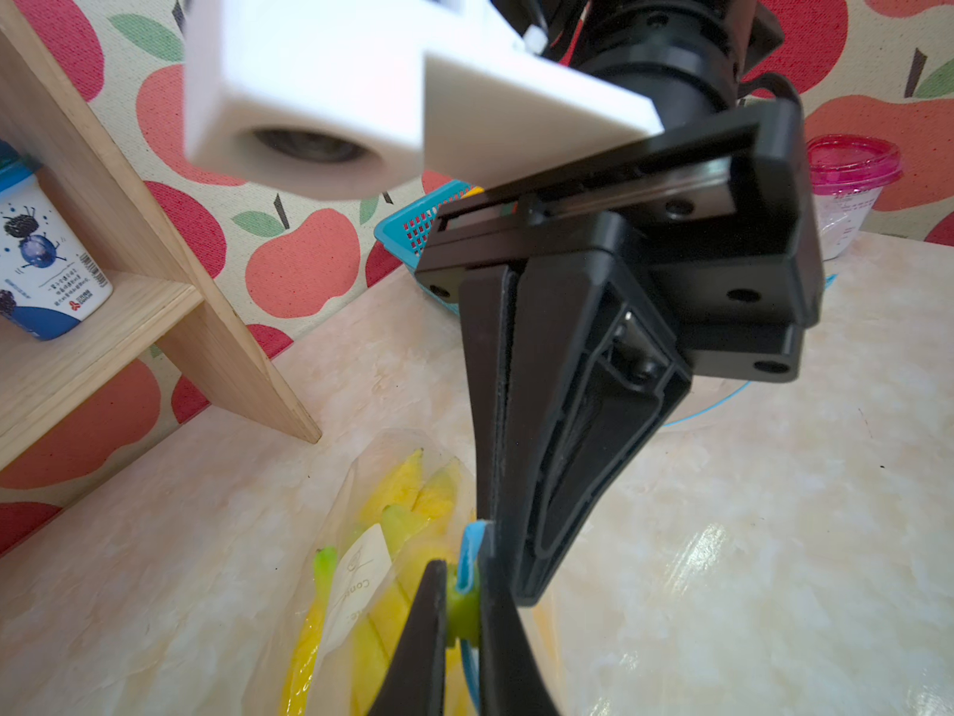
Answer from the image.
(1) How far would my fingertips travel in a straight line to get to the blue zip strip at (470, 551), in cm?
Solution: 1.1 cm.
